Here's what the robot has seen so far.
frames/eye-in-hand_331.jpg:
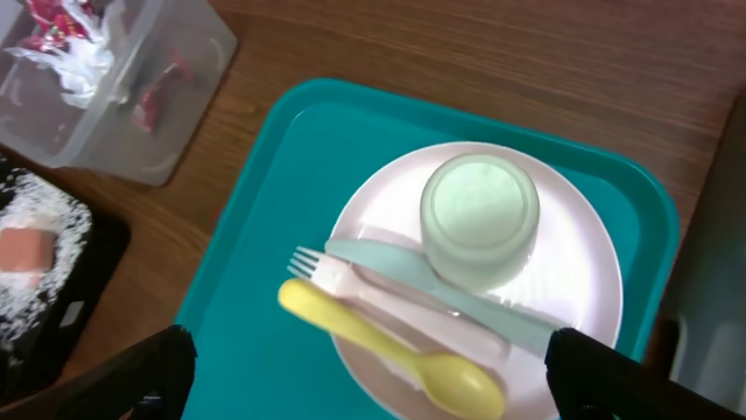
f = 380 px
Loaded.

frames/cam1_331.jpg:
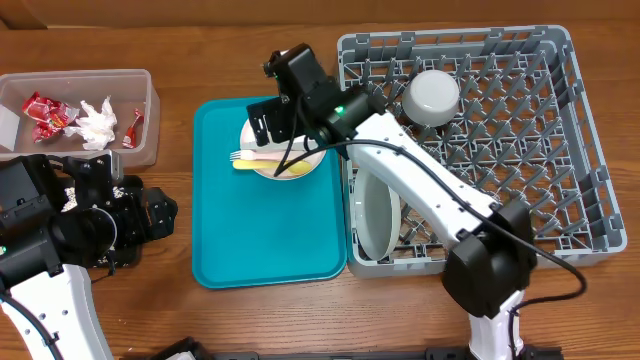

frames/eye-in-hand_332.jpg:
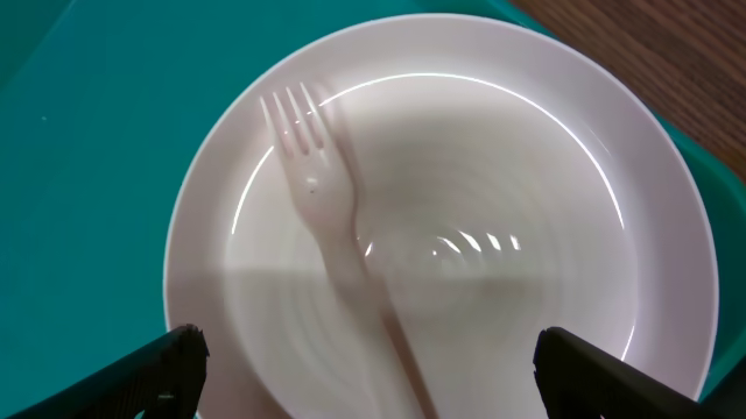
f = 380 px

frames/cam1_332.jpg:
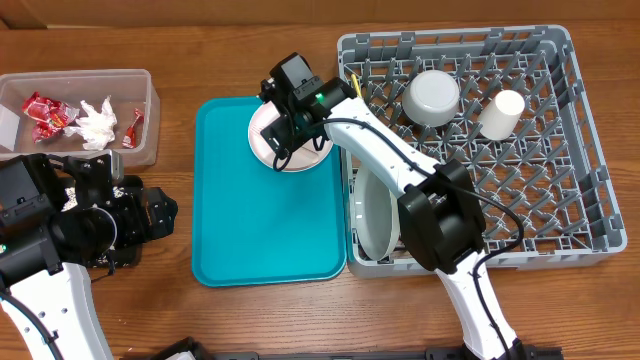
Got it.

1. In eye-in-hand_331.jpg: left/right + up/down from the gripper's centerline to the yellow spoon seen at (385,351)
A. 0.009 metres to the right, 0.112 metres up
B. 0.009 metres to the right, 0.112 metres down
B. 0.009 metres to the right, 0.112 metres down
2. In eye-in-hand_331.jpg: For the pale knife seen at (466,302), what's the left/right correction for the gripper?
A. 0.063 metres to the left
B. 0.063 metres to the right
B. 0.063 metres to the right
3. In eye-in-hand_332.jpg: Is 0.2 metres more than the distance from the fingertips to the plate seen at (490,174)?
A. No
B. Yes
B. Yes
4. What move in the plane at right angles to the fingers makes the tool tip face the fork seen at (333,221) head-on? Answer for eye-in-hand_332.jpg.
0.015 metres to the left, 0.003 metres up
